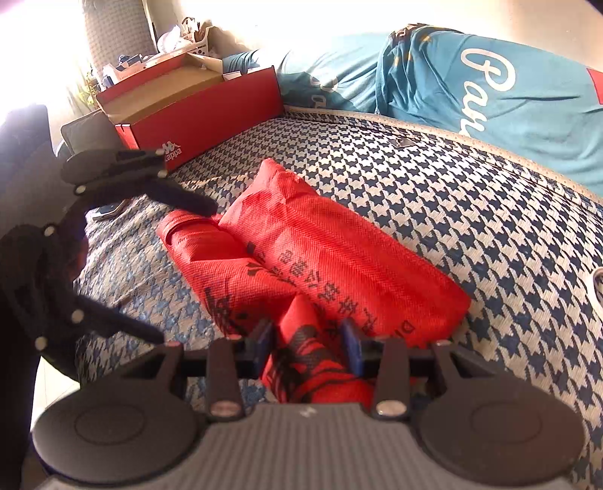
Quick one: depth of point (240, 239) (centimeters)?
Approximately 20.8 centimeters
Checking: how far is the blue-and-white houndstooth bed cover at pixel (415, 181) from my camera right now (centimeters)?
Approximately 26.5 centimeters
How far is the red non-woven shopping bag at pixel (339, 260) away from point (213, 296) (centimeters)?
Approximately 7.9 centimeters
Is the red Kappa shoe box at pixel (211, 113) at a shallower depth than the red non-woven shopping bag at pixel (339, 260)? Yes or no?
No
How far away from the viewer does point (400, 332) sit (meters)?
Approximately 0.142 meters
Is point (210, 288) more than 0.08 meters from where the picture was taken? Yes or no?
Yes
